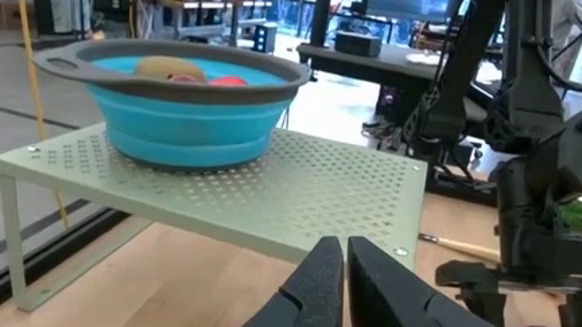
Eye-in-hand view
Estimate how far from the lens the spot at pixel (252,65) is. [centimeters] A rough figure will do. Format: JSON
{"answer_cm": 46}
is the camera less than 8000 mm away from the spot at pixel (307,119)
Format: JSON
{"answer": true}
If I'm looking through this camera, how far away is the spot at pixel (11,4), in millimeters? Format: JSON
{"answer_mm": 5486}
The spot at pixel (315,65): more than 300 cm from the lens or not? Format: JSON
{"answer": false}
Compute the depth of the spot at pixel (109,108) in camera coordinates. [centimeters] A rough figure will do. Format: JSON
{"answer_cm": 32}
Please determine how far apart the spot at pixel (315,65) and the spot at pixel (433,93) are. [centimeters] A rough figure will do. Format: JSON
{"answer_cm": 63}
